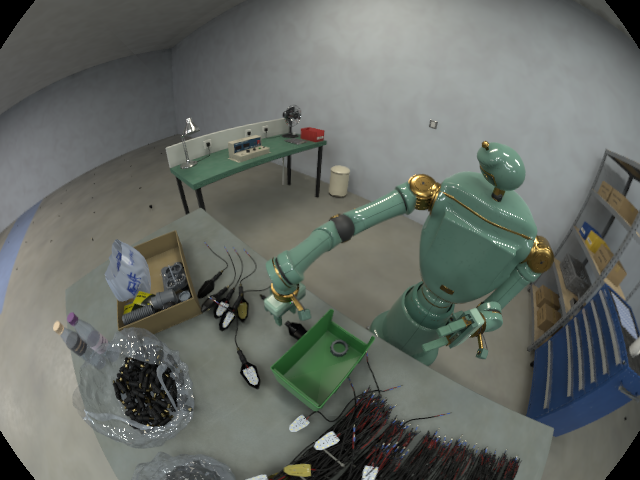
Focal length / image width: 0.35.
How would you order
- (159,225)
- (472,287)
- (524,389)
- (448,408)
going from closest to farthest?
1. (448,408)
2. (472,287)
3. (524,389)
4. (159,225)

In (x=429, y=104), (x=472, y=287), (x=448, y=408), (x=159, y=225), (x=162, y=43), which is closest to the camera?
(x=448, y=408)

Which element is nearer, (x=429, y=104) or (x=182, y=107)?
(x=429, y=104)

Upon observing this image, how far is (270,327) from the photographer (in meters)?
0.668

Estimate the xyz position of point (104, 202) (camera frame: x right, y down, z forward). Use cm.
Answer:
(-379.9, -66.1, 261.5)

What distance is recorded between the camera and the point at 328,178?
3.191 meters

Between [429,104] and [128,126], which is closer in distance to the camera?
[429,104]

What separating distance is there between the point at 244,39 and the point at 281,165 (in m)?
2.570

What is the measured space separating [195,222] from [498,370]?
2328 millimetres

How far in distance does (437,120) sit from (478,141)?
475 millimetres

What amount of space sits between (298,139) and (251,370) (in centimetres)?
231.7

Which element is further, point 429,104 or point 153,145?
point 153,145

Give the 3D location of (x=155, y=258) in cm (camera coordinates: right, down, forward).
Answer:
(-75.3, 8.5, 83.4)

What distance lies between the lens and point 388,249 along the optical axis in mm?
2173

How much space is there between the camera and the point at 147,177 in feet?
10.906

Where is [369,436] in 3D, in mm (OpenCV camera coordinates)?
(129, 512, 417)

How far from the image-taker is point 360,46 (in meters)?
1.870

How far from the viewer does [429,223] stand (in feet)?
2.352

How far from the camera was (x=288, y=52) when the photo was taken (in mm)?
2428

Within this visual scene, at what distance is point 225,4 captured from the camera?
7.109 feet

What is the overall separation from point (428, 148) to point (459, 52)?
1134mm

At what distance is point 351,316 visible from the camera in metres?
1.565

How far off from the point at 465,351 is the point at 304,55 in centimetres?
375.2
